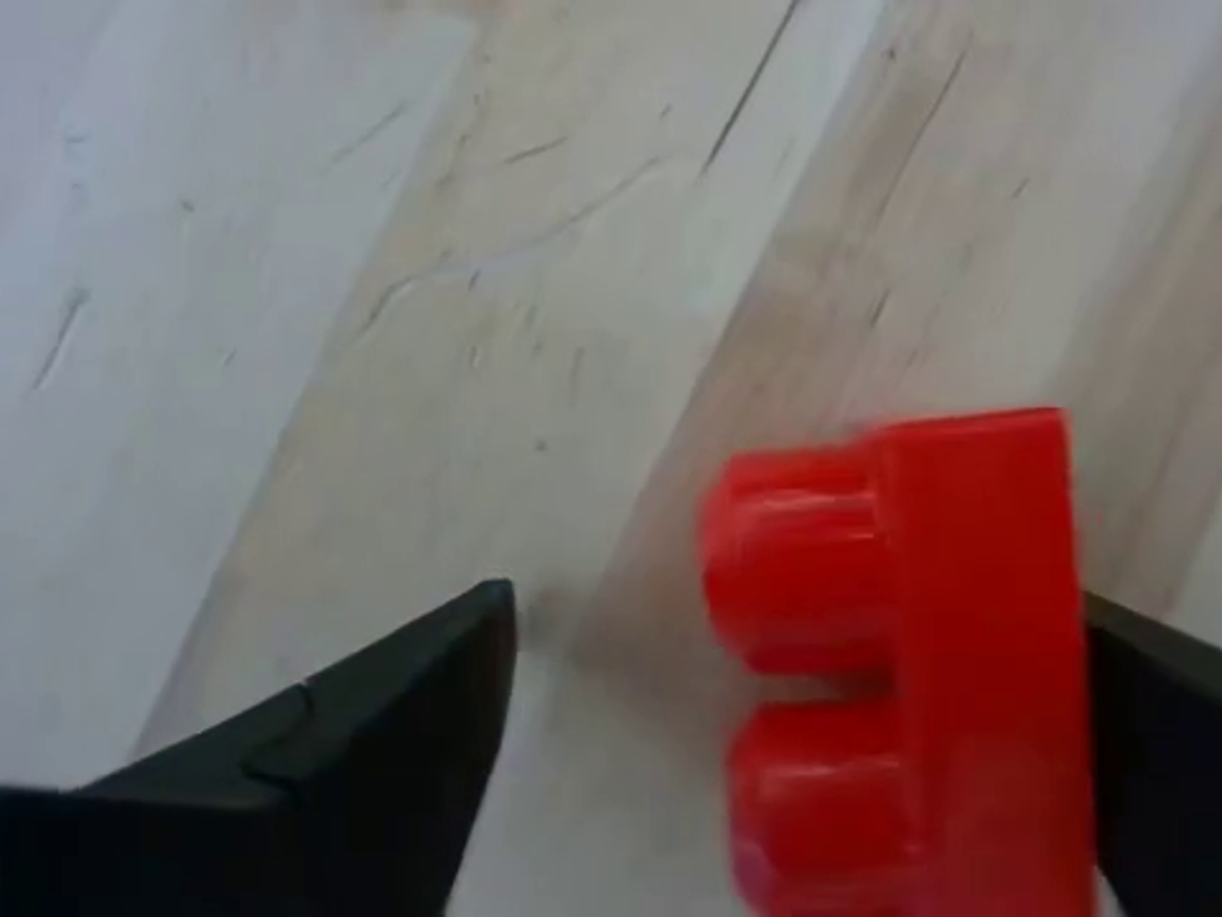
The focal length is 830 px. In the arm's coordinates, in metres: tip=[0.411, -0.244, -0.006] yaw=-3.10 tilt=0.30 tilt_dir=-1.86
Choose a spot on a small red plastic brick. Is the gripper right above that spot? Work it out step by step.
Small red plastic brick: at (917, 666)
Where the gripper would land: (773, 609)
Gap right in the image ≈ 0.009 m
Gap up in the image ≈ 0.001 m
Image right, in the arm's axes = (cos(yaw), sin(yaw)) = (cos(-3.10), sin(-3.10)) = (-0.999, -0.042)
Image up, in the arm's axes = (-sin(yaw), cos(yaw)) = (0.042, -0.999)
Move = gap right × image right + gap up × image up = 0.009 × (-0.999, -0.042) + 0.001 × (0.042, -0.999) = (-0.009, -0.001) m
Target = tip + move = (0.411, -0.244) + (-0.009, -0.001) = (0.402, -0.245) m
Length of the move = √((-0.009)² + (-0.001)²) = 0.009 m
Lined up (within 0.02 m)? 0.009 < 0.02, so yes
